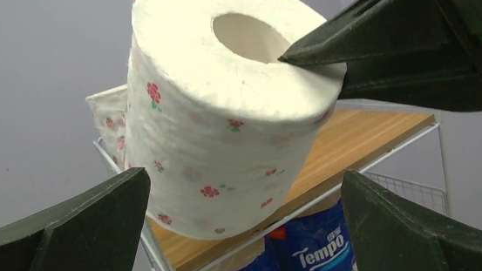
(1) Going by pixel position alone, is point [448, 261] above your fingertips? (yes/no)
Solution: No.
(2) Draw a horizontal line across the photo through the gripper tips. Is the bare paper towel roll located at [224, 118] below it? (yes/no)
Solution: No.
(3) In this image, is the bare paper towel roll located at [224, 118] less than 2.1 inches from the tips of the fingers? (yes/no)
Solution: Yes.
